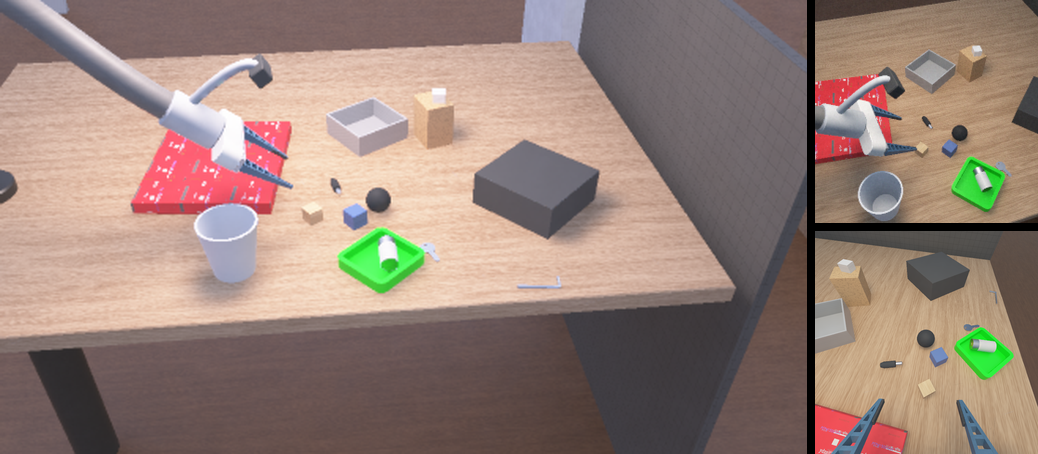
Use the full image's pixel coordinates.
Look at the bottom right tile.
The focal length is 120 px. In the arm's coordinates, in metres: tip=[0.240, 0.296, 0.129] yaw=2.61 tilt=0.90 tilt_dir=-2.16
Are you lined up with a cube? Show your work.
Cube: at (926, 388)
Going straight down, the gripper lands at: (919, 406)
Offset right in the picture ≈ 0.010 m
Offset up in the picture ≈ 0.024 m
Picture right, in the arm's axes = (cos(yaw), sin(yaw)) = (cos(2.61), sin(2.61)) = (-0.862, 0.507)
Picture up, in the arm's axes = (-sin(yaw), cos(yaw)) = (-0.507, -0.862)
Move = offset right · picture right + offset up · picture up = 0.010 · (-0.862, 0.507) + 0.024 · (-0.507, -0.862) = (-0.021, -0.016) m
Target = tip + move = (0.240, 0.296) + (-0.021, -0.016) = (0.219, 0.280) m
Distance to move = √((-0.021)² + (-0.016)²) = 0.026 m
Lined up (within 0.02 m)? 0.026 ≥ 0.02, so no
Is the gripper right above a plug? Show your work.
Plug: at (890, 364)
Going straight down, the gripper lands at: (919, 406)
Offset right in the picture ≈ -0.061 m
Offset up in the picture ≈ 0.071 m
Picture right, in the arm's axes = (cos(yaw), sin(yaw)) = (cos(2.61), sin(2.61)) = (-0.862, 0.507)
Picture up, in the arm's axes = (-sin(yaw), cos(yaw)) = (-0.507, -0.862)
Move = offset right · picture right + offset up · picture up = -0.061 · (-0.862, 0.507) + 0.071 · (-0.507, -0.862) = (0.017, -0.092) m
Target = tip + move = (0.240, 0.296) + (0.017, -0.092) = (0.257, 0.204) m
Distance to move = √(0.017² + (-0.092)²) = 0.094 m
Lined up (within 0.02 m)? 0.094 ≥ 0.02, so no
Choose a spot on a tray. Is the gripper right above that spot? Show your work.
Tray: at (983, 356)
Going straight down, the gripper lands at: (919, 406)
Offset right in the picture ≈ 0.138 m
Offset up in the picture ≈ 0.100 m
Picture right, in the arm's axes = (cos(yaw), sin(yaw)) = (cos(2.61), sin(2.61)) = (-0.862, 0.507)
Picture up, in the arm's axes = (-sin(yaw), cos(yaw)) = (-0.507, -0.862)
Move = offset right · picture right + offset up · picture up = 0.138 · (-0.862, 0.507) + 0.100 · (-0.507, -0.862) = (-0.170, -0.016) m
Target = tip + move = (0.240, 0.296) + (-0.170, -0.016) = (0.070, 0.280) m
Distance to move = √((-0.170)² + (-0.016)²) = 0.171 m
Lined up (within 0.02 m)? 0.171 ≥ 0.02, so no
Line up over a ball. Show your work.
Ball: at (925, 338)
Going straight down, the gripper lands at: (919, 406)
Offset right in the picture ≈ 0.006 m
Offset up in the picture ≈ 0.120 m
Picture right, in the arm's axes = (cos(yaw), sin(yaw)) = (cos(2.61), sin(2.61)) = (-0.862, 0.507)
Picture up, in the arm's axes = (-sin(yaw), cos(yaw)) = (-0.507, -0.862)
Move = offset right · picture right + offset up · picture up = 0.006 · (-0.862, 0.507) + 0.120 · (-0.507, -0.862) = (-0.066, -0.100) m
Target = tip + move = (0.240, 0.296) + (-0.066, -0.100) = (0.174, 0.196) m
Distance to move = √((-0.066)² + (-0.100)²) = 0.120 m
Already lined up (within 0.02 m)? 0.120 ≥ 0.02, so no
